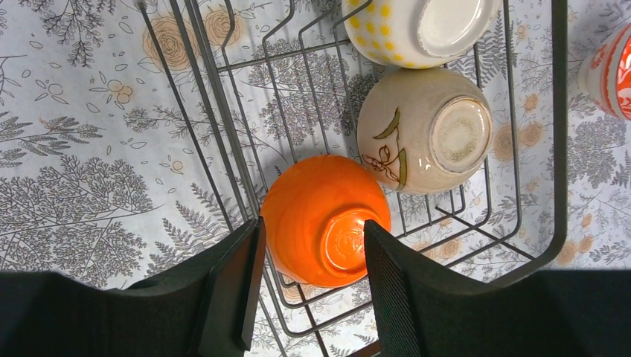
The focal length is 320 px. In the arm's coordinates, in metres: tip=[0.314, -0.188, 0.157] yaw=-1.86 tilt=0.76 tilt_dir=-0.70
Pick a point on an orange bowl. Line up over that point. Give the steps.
Orange bowl: pixel (324, 219)
Spot straight below the gripper: (255, 172)
Error right in the image ≈ 0.034 m
Error up in the image ≈ -0.022 m
Image right, in the arm's axes = (cos(yaw), sin(yaw)) = (cos(-1.86), sin(-1.86)) = (-0.285, -0.958)
Image up, in the arm's axes = (-sin(yaw), cos(yaw)) = (0.958, -0.285)
Move = error right × image right + error up × image up = 0.034 × (-0.285, -0.958) + (-0.022) × (0.958, -0.285) = (-0.031, -0.026) m
Goal = tip + move = (0.314, -0.188) + (-0.031, -0.026) = (0.283, -0.214) m
Length of the move = √((-0.031)² + (-0.026)²) = 0.040 m
Lined up before the move (within 0.02 m)? 0.040 ≥ 0.02, so no
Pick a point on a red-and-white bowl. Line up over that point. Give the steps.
Red-and-white bowl: pixel (614, 71)
Spot straight below the gripper: (255, 172)
Error right in the image ≈ 0.371 m
Error up in the image ≈ 0.100 m
Image right, in the arm's axes = (cos(yaw), sin(yaw)) = (cos(-1.86), sin(-1.86)) = (-0.285, -0.958)
Image up, in the arm's axes = (-sin(yaw), cos(yaw)) = (0.958, -0.285)
Move = error right × image right + error up × image up = 0.371 × (-0.285, -0.958) + 0.100 × (0.958, -0.285) = (-0.010, -0.384) m
Goal = tip + move = (0.314, -0.188) + (-0.010, -0.384) = (0.304, -0.572) m
Length of the move = √((-0.010)² + (-0.384)²) = 0.384 m
Lined up before the move (within 0.02 m)? 0.384 ≥ 0.02, so no
